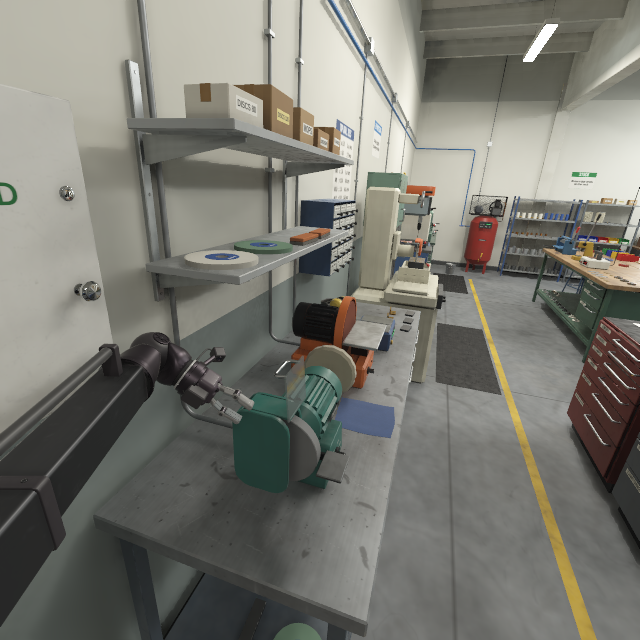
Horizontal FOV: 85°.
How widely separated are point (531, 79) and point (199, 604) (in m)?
8.942

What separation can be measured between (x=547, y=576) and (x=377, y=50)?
3.701m

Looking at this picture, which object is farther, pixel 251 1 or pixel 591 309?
pixel 591 309

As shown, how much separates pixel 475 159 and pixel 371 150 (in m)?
5.204

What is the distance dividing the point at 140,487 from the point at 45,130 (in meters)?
0.817

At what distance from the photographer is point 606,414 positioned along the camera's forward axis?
2.040 meters

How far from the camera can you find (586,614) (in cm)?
146.0

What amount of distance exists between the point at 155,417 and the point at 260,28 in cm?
133.9

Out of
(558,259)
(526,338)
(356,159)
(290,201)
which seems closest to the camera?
(290,201)

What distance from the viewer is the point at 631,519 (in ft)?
5.743

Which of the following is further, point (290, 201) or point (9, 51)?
point (290, 201)

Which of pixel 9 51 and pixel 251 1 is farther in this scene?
pixel 251 1

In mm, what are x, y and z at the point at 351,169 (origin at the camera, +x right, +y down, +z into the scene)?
(243, -1160, 2702)

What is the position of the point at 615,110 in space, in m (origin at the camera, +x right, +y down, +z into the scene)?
(5.419, -3.842, 6.429)

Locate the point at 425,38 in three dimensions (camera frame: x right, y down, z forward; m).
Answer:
(1.852, -4.942, 6.155)

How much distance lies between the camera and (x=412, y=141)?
648.3 cm

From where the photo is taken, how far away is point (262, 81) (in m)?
1.285

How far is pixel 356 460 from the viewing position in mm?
1034

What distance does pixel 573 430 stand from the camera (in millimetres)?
2614

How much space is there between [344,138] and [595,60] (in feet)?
18.508

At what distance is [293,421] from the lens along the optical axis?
75.8 cm

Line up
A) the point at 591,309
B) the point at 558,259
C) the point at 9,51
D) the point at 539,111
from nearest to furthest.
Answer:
the point at 9,51 < the point at 591,309 < the point at 558,259 < the point at 539,111

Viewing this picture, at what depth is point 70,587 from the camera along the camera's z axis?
82.5cm
